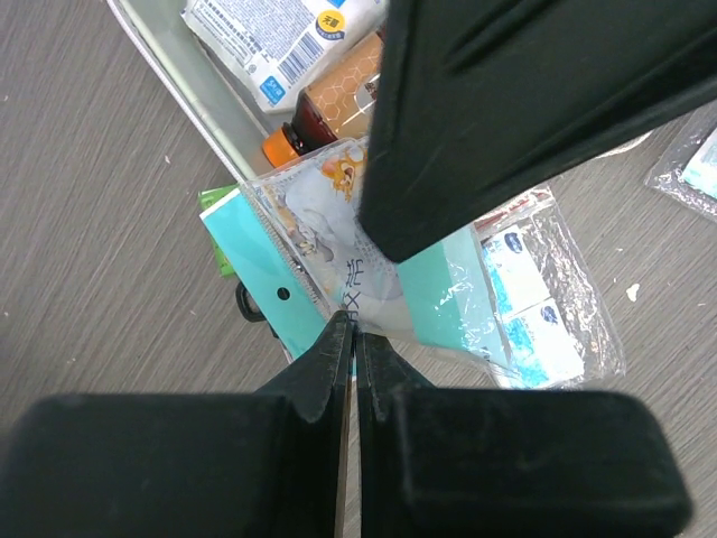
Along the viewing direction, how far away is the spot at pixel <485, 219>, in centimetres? The camera is 27.1 centimetres from the spot at pixel <485, 219>.
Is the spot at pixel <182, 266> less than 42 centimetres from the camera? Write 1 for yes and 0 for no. 1
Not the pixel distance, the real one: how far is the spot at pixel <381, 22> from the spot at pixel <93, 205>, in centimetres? I get 24.8 centimetres.
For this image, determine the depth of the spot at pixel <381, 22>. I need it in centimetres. Looks like 25.4 centimetres.
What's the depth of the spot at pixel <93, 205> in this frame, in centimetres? 33.3 centimetres from the camera.
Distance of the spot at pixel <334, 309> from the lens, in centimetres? Depth: 13.2 centimetres.
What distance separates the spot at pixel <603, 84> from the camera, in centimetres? About 6.4 centimetres from the camera.
